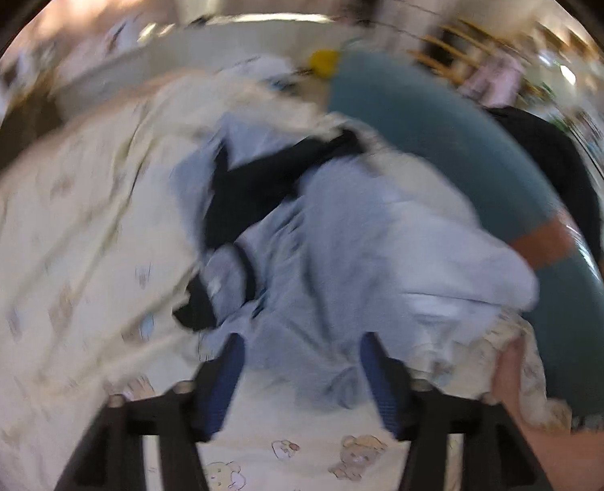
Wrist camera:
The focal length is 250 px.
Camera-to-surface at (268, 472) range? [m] Roughly 0.187 m.
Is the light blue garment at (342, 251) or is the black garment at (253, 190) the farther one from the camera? The black garment.
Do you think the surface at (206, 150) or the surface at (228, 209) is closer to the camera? The surface at (228, 209).
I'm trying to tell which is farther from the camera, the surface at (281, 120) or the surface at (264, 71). The surface at (264, 71).
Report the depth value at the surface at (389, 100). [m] Roughly 0.343 m.
